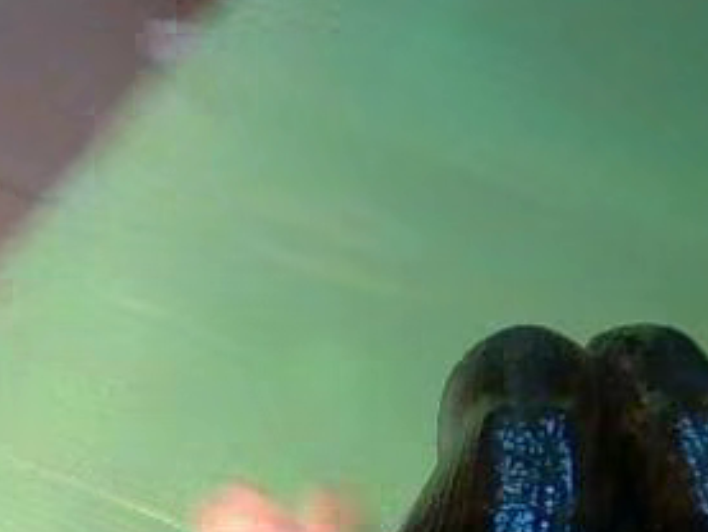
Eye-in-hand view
(1) Give me the depth of the spot at pixel (215, 433). In millimetres, please.
Solution: It's roughly 296 millimetres from the lens.
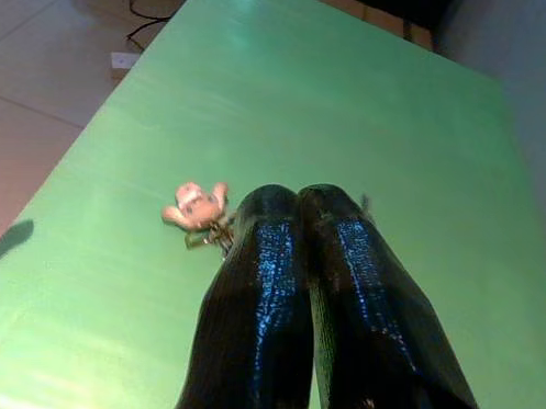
(2) Give me the depth of the spot at pixel (176, 231). In millimetres, please.
Solution: It's roughly 316 millimetres from the lens.
